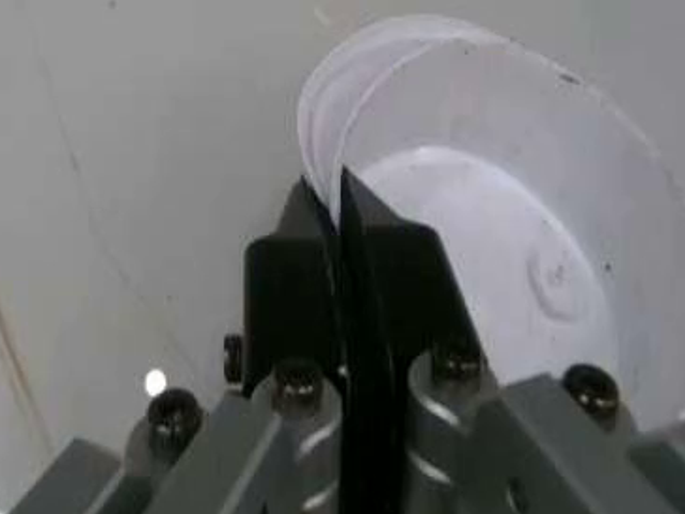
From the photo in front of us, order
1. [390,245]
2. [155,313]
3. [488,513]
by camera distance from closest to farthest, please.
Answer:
1. [488,513]
2. [390,245]
3. [155,313]

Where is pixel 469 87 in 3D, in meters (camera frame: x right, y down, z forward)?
(0.032, -0.033, 0.158)

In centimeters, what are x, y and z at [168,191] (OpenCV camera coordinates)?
(-4.5, -1.3, 15.2)

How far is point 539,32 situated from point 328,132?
7.5 cm

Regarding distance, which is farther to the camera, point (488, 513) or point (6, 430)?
point (6, 430)

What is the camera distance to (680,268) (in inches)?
5.65

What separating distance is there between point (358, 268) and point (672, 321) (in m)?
0.073

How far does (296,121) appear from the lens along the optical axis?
0.538ft

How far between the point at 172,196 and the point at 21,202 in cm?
3.9

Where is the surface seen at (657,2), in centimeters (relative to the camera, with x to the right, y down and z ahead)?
(9.4, -5.8, 19.2)

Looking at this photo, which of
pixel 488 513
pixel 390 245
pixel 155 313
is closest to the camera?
pixel 488 513

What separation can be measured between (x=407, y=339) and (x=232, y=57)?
0.098m

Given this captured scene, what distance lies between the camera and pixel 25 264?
140 mm

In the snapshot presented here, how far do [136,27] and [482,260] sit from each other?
11.0 centimetres

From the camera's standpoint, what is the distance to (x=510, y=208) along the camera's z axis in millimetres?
157

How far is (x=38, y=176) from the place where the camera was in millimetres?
150

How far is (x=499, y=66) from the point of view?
0.156m

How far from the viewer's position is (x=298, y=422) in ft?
0.285

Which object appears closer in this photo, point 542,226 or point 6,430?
point 6,430

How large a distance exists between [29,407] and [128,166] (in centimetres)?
5.2

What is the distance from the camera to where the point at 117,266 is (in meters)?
0.143

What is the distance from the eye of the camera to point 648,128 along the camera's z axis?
173 mm
